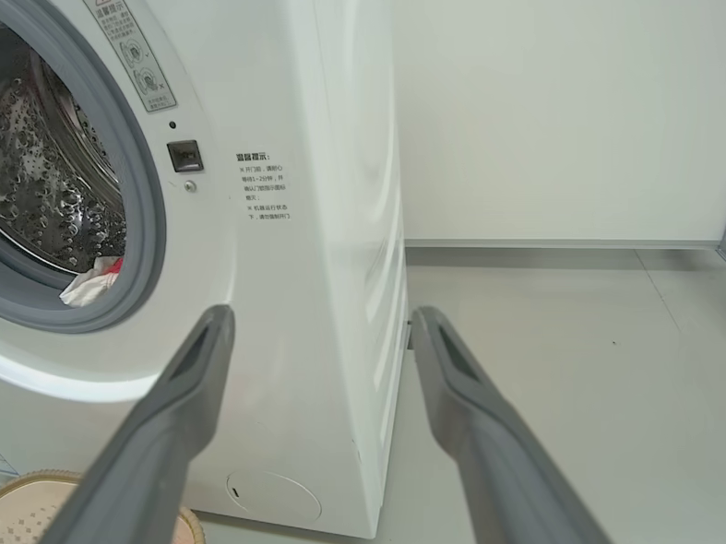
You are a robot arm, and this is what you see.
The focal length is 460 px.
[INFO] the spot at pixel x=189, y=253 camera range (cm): 33.1
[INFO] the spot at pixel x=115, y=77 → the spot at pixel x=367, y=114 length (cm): 21.7
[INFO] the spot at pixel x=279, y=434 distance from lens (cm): 40.2
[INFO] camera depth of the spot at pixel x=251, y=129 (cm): 26.4
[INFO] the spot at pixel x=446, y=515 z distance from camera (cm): 52.6
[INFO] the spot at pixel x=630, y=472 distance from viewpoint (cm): 56.4
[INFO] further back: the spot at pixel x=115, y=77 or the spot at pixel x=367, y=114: spot at pixel x=367, y=114
